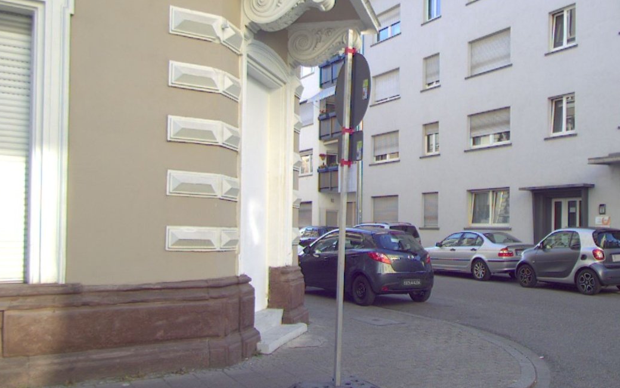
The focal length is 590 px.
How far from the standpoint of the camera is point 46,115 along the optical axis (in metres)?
5.62

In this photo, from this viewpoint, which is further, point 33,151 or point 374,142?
point 374,142

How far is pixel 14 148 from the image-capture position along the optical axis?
573 cm

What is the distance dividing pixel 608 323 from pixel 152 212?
692cm

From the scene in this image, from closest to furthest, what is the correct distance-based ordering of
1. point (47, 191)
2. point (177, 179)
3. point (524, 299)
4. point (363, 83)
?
point (363, 83), point (47, 191), point (177, 179), point (524, 299)

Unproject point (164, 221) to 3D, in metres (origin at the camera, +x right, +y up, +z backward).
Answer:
(-1.46, -0.27, -6.09)

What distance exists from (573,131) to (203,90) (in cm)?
1504

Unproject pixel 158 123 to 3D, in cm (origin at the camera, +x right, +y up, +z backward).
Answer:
(-152, 68, -612)

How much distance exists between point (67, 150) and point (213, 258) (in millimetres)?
1729

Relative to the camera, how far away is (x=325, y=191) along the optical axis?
3264 centimetres

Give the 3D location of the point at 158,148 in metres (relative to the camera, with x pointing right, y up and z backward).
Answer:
(-1.51, 0.43, -6.08)

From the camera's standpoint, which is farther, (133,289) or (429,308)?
(429,308)

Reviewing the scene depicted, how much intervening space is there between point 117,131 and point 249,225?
2.42m

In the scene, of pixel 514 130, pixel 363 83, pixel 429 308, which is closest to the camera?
pixel 363 83

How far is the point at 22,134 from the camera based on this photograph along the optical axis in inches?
227

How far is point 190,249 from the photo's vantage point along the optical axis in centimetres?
623

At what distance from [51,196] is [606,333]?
7.23 m

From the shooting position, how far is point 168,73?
611cm

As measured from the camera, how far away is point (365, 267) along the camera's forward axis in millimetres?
11019

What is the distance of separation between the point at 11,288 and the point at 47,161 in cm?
114

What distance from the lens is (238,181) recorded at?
7317mm

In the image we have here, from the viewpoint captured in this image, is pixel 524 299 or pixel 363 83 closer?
pixel 363 83

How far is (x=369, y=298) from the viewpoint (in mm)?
11689
